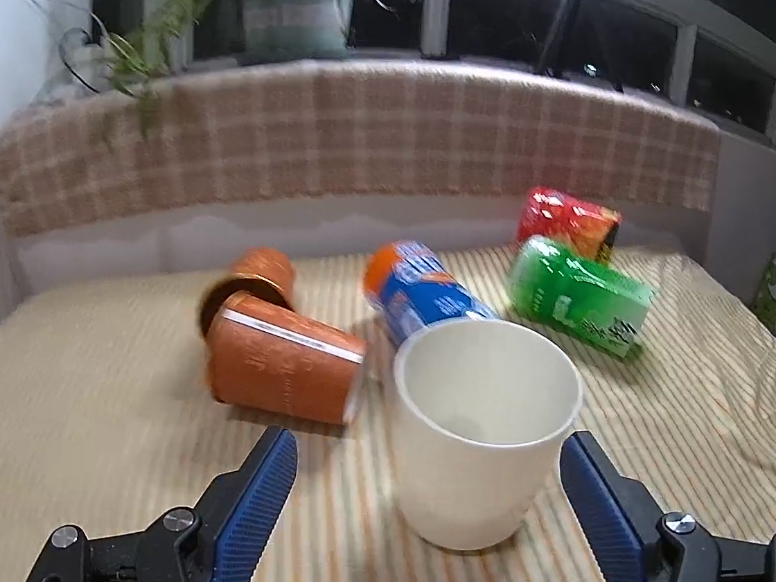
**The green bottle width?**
Approximately 63 millimeters.

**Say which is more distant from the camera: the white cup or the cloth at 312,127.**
The cloth.

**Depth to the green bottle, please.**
Approximately 328 millimeters.

